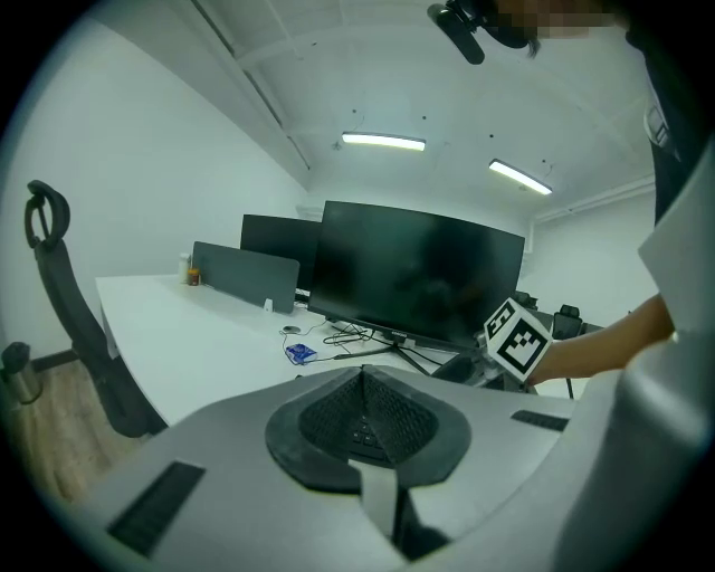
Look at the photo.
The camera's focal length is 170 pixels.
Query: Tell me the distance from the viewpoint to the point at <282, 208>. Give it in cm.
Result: 279.7 cm
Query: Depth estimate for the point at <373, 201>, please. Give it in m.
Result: 3.261 m
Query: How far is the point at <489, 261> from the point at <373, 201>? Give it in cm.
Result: 330.1 cm
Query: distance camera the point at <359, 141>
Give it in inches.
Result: 78.9 in
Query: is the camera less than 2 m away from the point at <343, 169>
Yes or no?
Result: no
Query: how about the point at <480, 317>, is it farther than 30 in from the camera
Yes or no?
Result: no
